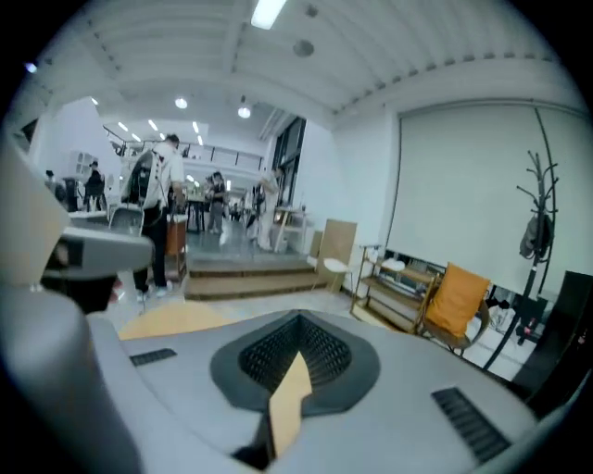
Let me know the depth of the surface at 408,161. Give it in meters.
Answer:
The distance between the lens and the surface at 408,161 is 1.32 meters.
For this image, determine the depth of the surface at 340,208. Give it in meters.
Answer:
From the viewpoint of this photo, the surface at 340,208 is 2.07 meters away.
Based on this photo, what's the distance between the surface at 287,292 and the surface at 408,161? Give it in meters.
Answer:
The distance from the surface at 287,292 to the surface at 408,161 is 2.21 meters.
Let me know the depth of the surface at 345,305. Give it in meters.
Answer:
The camera sees the surface at 345,305 at a depth of 1.60 meters.
Which sits further from the lens, the surface at 287,292 or the surface at 172,228?
Answer:
Between the surface at 172,228 and the surface at 287,292, the one lying at greater depth is the surface at 287,292.
Please tell me the depth of the surface at 321,303 as seen from the camera. Give it in meters.
Answer:
Looking through the camera, the surface at 321,303 is about 1.60 meters away.
Can you measure the surface at 345,305 to the surface at 340,208? Give it in meters.
Answer:
In the real scene, the surface at 345,305 and the surface at 340,208 are separated by 1.38 meters, point to point.
